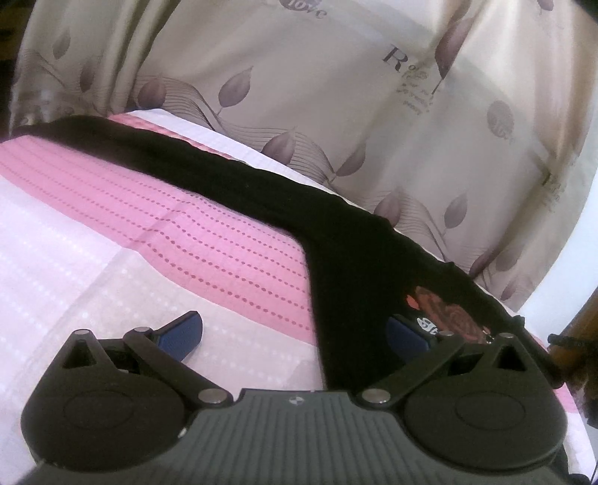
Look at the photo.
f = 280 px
Query: Depth estimate for the surface at (317, 39), please. In mm, please. A rough figure will do. Number only.
Result: 390
Query: how far between the surface at (246, 206) and the surface at (464, 163)
In mm, please. A rough figure will do. Number only.
Result: 449
Query: Can you tell me whether the surface at (314, 203) or the surface at (444, 344) is closer to the camera?
Result: surface at (444, 344)
Query: In this photo, does the surface at (481, 191) lie less than 1000 mm from the point the shot was taken from? Yes or no?
Result: yes
